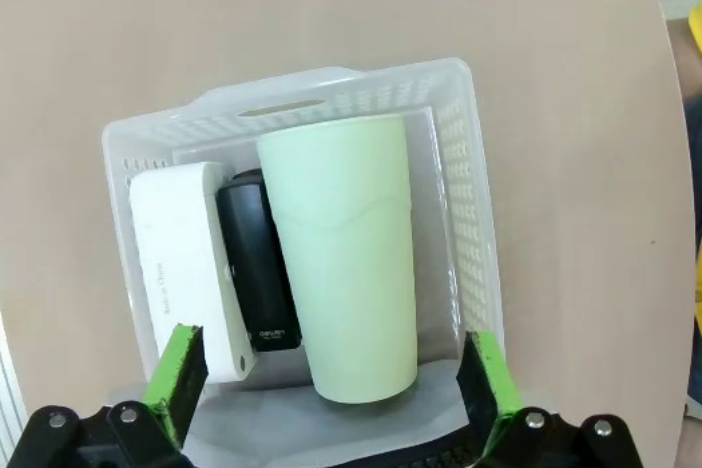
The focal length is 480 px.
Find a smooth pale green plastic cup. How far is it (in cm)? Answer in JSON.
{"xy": [337, 181], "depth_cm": 23.0}
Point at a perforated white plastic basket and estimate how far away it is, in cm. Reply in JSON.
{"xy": [218, 127], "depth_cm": 28.7}
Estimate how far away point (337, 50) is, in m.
0.296
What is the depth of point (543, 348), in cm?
30.5
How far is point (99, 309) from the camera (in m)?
0.322
